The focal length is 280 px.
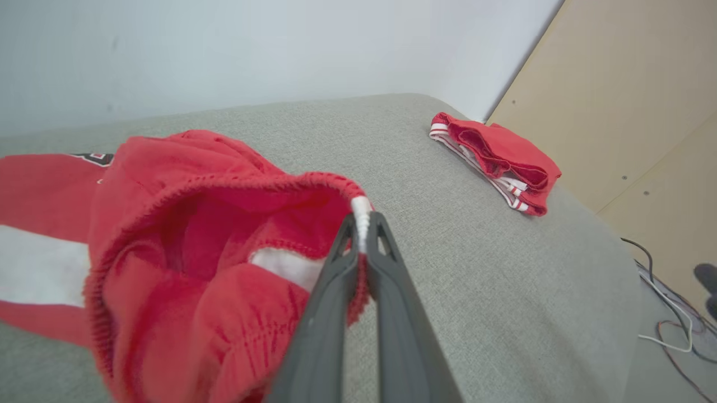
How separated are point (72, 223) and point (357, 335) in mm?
170

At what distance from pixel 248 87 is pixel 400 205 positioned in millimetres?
368

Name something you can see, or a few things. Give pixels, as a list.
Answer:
- waistband [359,206]

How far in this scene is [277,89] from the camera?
50.2cm

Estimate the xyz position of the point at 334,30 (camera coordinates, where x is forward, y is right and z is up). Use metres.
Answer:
(0.486, -0.040, 0.294)

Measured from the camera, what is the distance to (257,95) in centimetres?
48.7

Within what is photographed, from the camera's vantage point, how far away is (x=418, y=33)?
0.61 m

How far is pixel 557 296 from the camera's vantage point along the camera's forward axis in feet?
0.79

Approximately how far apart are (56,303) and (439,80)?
33.18 inches

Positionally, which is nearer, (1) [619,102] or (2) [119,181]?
(2) [119,181]

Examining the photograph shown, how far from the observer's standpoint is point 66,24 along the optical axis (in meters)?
0.28

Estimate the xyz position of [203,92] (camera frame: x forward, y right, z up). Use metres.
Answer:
(0.426, -0.242, 0.161)

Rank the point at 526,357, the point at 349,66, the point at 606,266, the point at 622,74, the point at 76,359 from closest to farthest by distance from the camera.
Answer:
the point at 76,359
the point at 526,357
the point at 606,266
the point at 349,66
the point at 622,74

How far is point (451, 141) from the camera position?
349 millimetres

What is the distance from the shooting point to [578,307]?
0.794 feet

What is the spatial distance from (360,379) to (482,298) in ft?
0.38

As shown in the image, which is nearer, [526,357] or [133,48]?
[526,357]

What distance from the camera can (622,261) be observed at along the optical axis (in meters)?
0.32
